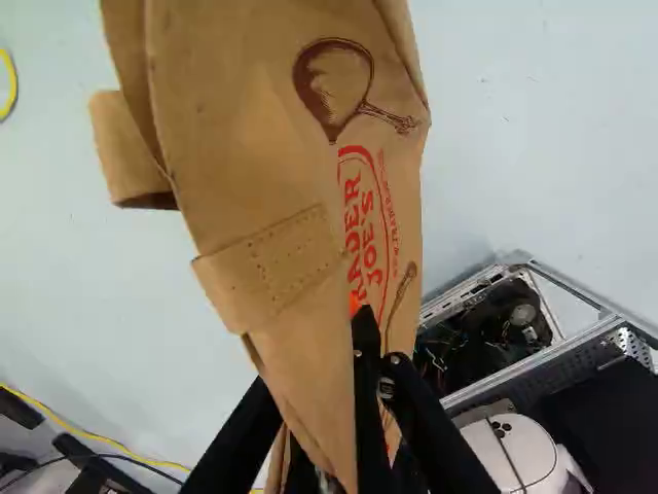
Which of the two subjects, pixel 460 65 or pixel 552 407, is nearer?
pixel 552 407

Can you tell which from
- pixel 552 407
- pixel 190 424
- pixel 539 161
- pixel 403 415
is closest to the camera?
pixel 403 415

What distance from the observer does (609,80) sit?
47.6 cm

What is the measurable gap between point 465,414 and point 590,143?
0.628 meters

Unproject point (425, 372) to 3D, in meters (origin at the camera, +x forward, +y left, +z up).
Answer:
(0.575, -0.205, -0.273)

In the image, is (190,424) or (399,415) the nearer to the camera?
(399,415)

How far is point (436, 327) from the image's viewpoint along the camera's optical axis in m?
0.608

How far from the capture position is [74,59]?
47.4 cm

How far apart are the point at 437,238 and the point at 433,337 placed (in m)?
0.244

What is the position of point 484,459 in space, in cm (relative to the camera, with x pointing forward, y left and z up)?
(28.9, -17.8, -24.7)

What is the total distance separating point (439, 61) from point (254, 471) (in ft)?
2.128

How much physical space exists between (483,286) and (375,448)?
1.927 ft

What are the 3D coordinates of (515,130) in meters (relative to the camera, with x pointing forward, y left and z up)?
(0.519, -0.381, 0.270)

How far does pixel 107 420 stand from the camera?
0.876 meters

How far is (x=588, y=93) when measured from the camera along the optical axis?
19.16 inches

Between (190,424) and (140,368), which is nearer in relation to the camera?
(140,368)

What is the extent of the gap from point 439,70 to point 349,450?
2.044 ft

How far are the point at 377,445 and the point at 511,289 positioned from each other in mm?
591

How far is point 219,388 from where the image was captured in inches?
31.52

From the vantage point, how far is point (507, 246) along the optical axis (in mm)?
613

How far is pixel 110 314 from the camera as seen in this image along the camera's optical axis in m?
0.700

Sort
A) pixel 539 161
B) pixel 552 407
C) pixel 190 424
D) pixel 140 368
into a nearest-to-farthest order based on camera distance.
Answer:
pixel 552 407 → pixel 539 161 → pixel 140 368 → pixel 190 424

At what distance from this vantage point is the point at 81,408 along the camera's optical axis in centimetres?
85.6
